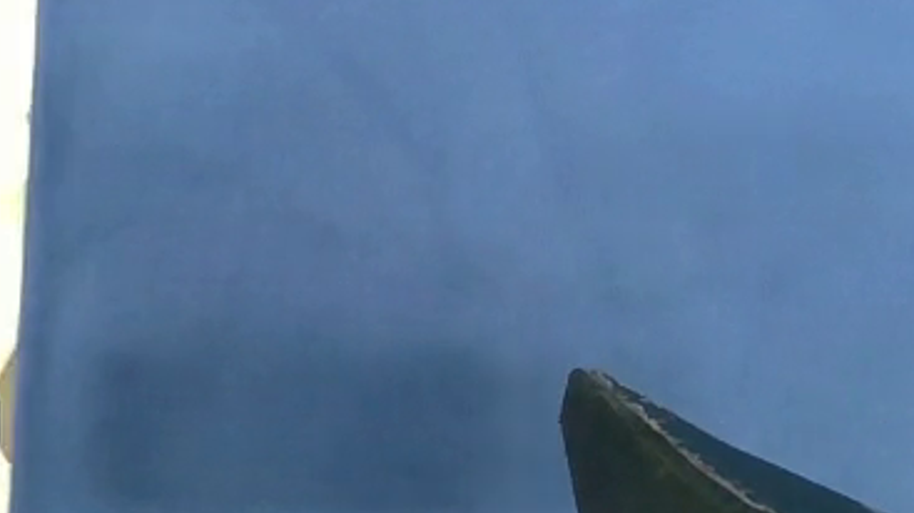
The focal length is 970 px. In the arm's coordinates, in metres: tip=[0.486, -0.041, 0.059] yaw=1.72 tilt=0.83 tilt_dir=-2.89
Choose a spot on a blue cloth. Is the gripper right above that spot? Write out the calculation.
Blue cloth: at (544, 1)
Spot straight below the gripper: (307, 360)
Error right in the picture: about 0.042 m
Error up in the picture: about 0.065 m
Picture right, in the arm's axes = (cos(yaw), sin(yaw)) = (cos(1.72), sin(1.72)) = (-0.149, 0.989)
Picture up, in the arm's axes = (-sin(yaw), cos(yaw)) = (-0.989, -0.149)
Move = error right * picture right + error up * picture up = 0.042 * (-0.149, 0.989) + 0.065 * (-0.989, -0.149) = (-0.071, 0.032) m
Goal = tip + move = (0.486, -0.041) + (-0.071, 0.032) = (0.415, -0.009) m
Distance to move = sqrt((-0.071)^2 + 0.032^2) = 0.078 m
Lined up (within 0.02 m)? 0.078 >= 0.02, so no
